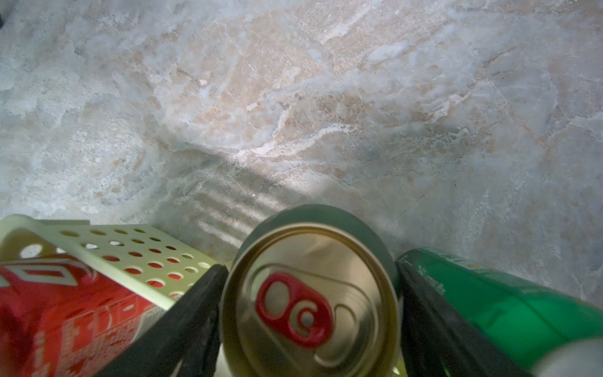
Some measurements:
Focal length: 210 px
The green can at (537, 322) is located 3.0 in from the end effector's fingertips.
